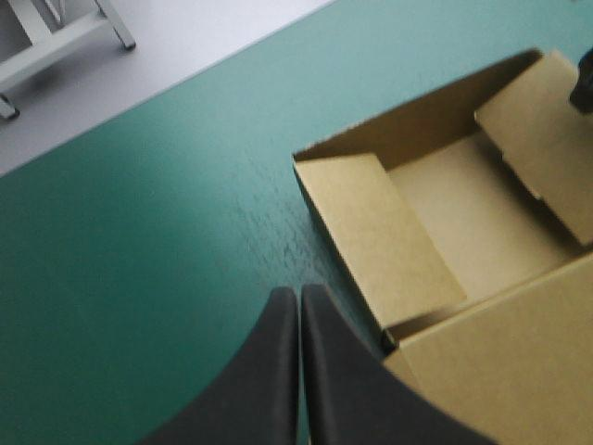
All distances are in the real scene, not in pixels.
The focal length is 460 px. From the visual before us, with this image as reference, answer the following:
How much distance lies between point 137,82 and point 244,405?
1539 mm

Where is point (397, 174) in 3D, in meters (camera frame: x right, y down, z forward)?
(0.122, -0.029, 0.533)

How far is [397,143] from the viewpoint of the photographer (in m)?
0.50

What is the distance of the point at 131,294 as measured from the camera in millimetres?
521

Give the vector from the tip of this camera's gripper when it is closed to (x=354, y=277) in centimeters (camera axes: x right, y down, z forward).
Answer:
(4.9, 3.3, 26.0)

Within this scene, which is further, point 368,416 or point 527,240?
point 527,240

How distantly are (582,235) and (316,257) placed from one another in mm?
248

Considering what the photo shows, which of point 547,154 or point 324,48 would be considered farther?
point 324,48

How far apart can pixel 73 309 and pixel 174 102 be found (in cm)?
30.0

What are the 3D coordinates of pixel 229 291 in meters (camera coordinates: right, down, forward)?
(-0.070, 0.101, 0.502)

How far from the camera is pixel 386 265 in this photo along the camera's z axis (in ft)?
1.32

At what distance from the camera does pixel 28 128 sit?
145.5 cm

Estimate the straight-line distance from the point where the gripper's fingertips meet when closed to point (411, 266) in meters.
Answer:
0.31

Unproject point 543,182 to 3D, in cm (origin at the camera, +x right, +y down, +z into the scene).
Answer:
(23.1, -1.6, 42.7)

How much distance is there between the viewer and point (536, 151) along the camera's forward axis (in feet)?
1.43

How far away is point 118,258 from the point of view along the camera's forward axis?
545 millimetres

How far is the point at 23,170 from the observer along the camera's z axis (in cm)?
63.5

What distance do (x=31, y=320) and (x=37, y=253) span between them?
8.3 cm

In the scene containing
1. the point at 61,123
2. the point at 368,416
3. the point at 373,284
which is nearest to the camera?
the point at 368,416

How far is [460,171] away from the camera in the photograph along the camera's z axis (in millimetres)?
522

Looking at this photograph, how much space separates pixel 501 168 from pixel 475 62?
15.9cm

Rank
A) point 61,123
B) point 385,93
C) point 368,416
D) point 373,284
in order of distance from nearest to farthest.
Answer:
point 368,416, point 373,284, point 385,93, point 61,123

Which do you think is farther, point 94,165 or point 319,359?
point 94,165

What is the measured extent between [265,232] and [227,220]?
0.166 feet

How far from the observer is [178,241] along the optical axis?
543 millimetres

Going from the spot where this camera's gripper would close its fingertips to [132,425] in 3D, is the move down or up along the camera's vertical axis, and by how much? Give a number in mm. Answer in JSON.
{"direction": "down", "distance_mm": 191}

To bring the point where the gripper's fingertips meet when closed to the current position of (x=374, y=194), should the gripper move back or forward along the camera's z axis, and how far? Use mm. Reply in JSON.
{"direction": "forward", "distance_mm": 332}
